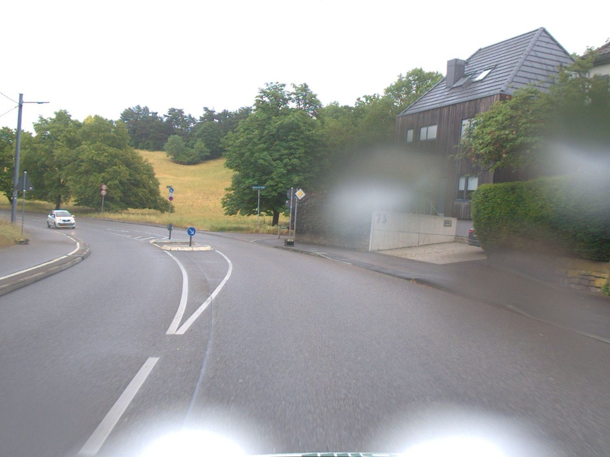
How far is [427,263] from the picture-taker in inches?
923

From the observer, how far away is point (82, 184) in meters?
76.0

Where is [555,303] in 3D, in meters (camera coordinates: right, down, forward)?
(4.84, 1.39, 11.78)

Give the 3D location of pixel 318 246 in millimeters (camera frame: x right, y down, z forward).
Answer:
(712, 933, 33330)

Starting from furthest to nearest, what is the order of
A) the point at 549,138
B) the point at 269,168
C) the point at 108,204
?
the point at 108,204 > the point at 269,168 > the point at 549,138

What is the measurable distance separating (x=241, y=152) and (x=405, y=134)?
20767 mm

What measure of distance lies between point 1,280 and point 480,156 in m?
11.9

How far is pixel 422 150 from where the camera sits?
36273mm

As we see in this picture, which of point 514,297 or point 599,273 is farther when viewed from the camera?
point 599,273

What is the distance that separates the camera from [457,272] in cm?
1932

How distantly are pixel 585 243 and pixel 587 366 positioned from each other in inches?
299

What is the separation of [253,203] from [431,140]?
2626 centimetres

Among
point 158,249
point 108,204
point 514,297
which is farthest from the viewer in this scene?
point 108,204

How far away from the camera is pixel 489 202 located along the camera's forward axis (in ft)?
58.7

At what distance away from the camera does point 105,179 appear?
76.1 meters

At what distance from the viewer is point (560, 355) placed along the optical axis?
747cm

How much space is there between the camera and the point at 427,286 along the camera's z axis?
1576cm

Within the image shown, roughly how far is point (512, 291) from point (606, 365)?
6850mm

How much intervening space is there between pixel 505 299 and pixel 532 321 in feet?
7.59

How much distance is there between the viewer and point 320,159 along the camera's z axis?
187ft

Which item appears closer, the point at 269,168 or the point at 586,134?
the point at 586,134

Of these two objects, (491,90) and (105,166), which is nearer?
(491,90)

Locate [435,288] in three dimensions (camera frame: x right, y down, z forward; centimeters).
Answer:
(324, 142, 1527)
